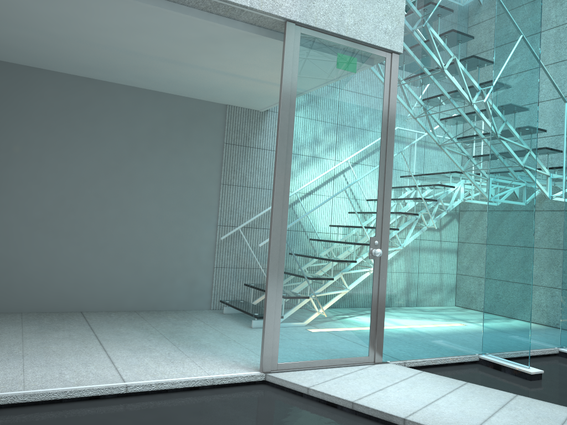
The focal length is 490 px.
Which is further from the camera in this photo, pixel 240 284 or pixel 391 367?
pixel 240 284

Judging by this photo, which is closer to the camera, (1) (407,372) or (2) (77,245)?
(1) (407,372)

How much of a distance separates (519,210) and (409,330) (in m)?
1.15

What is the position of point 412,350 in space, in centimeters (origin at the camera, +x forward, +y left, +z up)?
(329, -87, -104)

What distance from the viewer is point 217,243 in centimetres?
475

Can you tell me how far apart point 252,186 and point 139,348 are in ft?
7.21

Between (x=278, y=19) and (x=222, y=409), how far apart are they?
2.14 m

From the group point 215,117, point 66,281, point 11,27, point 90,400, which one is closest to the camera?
point 90,400

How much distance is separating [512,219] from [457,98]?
0.95 metres

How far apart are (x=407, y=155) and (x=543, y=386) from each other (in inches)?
66.7

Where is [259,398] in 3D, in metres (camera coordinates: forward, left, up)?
(2.51, 0.12, -1.04)

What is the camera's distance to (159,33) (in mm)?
3128

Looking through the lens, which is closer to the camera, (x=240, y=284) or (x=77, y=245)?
(x=77, y=245)

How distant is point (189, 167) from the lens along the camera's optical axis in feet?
15.2

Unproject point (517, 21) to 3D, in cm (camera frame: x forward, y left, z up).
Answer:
(361, -172, 128)

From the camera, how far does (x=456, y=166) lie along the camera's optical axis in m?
3.54

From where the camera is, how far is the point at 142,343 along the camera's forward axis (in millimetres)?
3222

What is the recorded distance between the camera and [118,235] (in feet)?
14.2

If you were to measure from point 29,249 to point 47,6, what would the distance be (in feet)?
6.67

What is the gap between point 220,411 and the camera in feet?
7.56

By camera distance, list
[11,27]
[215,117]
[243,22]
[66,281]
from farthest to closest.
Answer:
1. [215,117]
2. [66,281]
3. [11,27]
4. [243,22]

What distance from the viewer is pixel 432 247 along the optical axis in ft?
11.2

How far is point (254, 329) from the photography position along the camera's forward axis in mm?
3931
